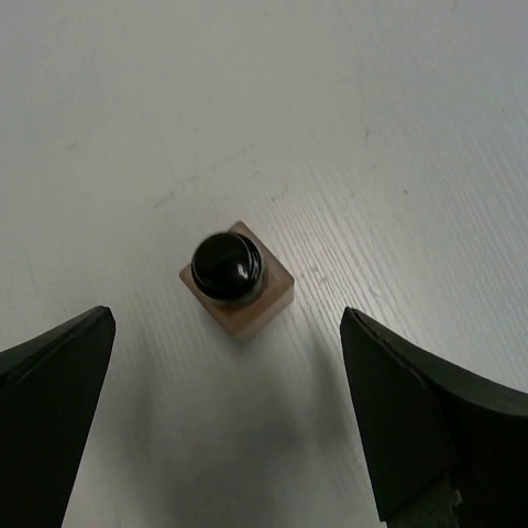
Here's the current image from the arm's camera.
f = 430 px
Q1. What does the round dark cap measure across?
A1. Best guess: 21 mm.

